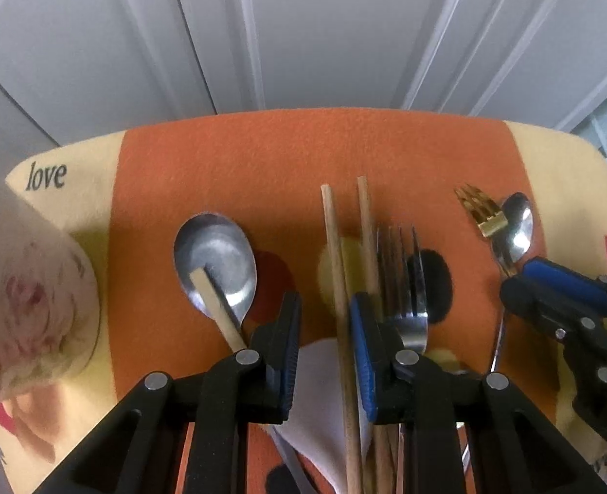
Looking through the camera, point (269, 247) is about 14.6 cm away.
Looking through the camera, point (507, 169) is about 15.8 cm away.
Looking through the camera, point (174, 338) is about 13.6 cm away.
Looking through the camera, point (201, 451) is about 4.7 cm away.
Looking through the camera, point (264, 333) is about 9.8 cm away.
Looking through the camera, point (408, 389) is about 7.0 cm away.
